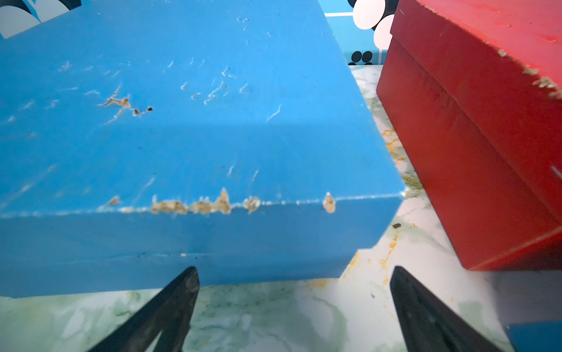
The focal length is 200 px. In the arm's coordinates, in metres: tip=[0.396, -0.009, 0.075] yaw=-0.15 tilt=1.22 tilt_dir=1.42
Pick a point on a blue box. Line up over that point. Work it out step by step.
Blue box: at (168, 110)
Spot straight below the gripper: (291, 304)
Gap right in the image ≈ -0.056 m
Gap up in the image ≈ 0.052 m
Image right, in the arm's axes = (cos(yaw), sin(yaw)) = (cos(-0.15), sin(-0.15)) = (0.989, -0.149)
Image up, in the arm's axes = (-sin(yaw), cos(yaw)) = (0.149, 0.989)
Move = gap right × image right + gap up × image up = -0.056 × (0.989, -0.149) + 0.052 × (0.149, 0.989) = (-0.048, 0.060) m
Goal = tip + move = (0.396, -0.009) + (-0.048, 0.060) = (0.348, 0.051) m
Distance to move = √((-0.048)² + 0.060²) = 0.077 m
Already lined up (within 0.02 m)? 0.077 ≥ 0.02, so no
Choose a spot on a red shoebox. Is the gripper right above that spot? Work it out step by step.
Red shoebox: at (469, 92)
Spot straight below the gripper: (291, 304)
Gap right in the image ≈ 0.135 m
Gap up in the image ≈ 0.109 m
Image right, in the arm's axes = (cos(yaw), sin(yaw)) = (cos(-0.15), sin(-0.15)) = (0.989, -0.149)
Image up, in the arm's axes = (-sin(yaw), cos(yaw)) = (0.149, 0.989)
Move = gap right × image right + gap up × image up = 0.135 × (0.989, -0.149) + 0.109 × (0.149, 0.989) = (0.150, 0.088) m
Goal = tip + move = (0.396, -0.009) + (0.150, 0.088) = (0.546, 0.079) m
Distance to move = √(0.150² + 0.088²) = 0.174 m
Lined up (within 0.02 m)? 0.174 ≥ 0.02, so no
